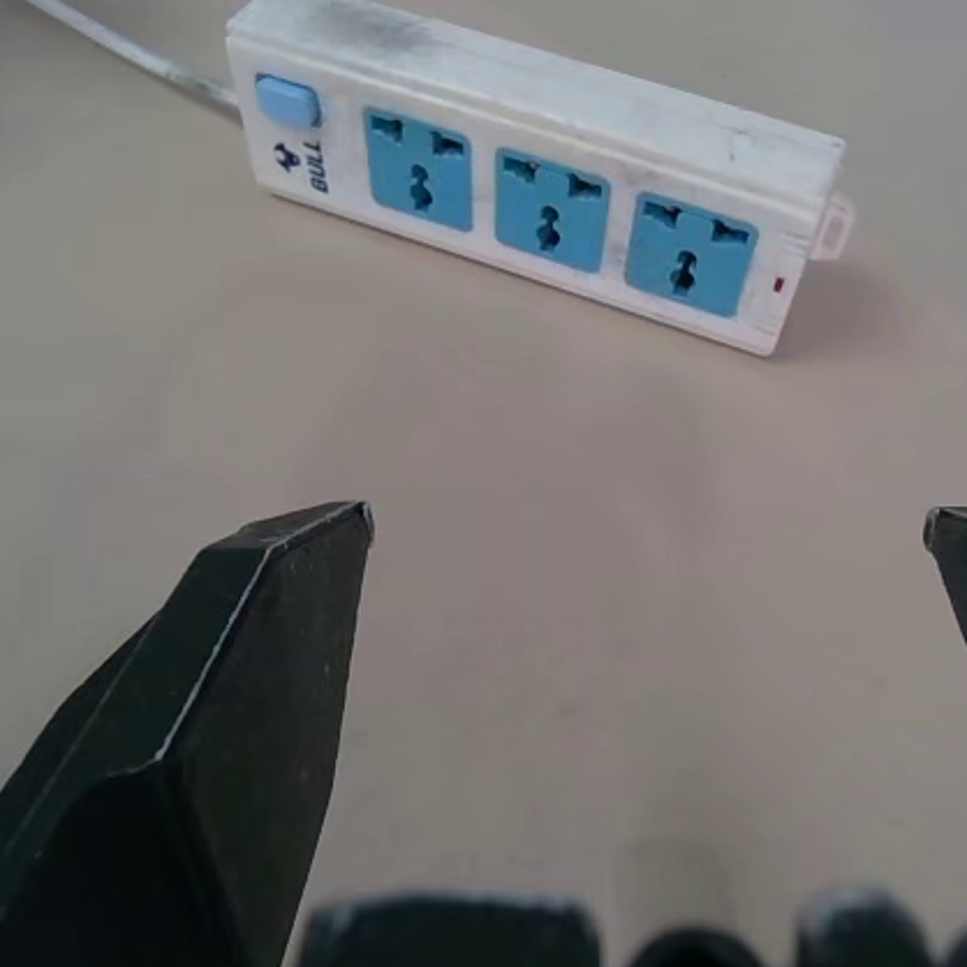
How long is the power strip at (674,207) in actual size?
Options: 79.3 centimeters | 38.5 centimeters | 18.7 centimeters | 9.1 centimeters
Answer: 18.7 centimeters
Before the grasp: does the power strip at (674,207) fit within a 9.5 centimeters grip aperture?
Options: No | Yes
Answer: Yes
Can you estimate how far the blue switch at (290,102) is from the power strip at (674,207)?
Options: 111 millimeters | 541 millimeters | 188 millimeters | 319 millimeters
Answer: 111 millimeters
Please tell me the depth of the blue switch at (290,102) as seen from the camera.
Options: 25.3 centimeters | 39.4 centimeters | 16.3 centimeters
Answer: 25.3 centimeters
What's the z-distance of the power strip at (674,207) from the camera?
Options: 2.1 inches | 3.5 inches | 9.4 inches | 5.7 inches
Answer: 9.4 inches
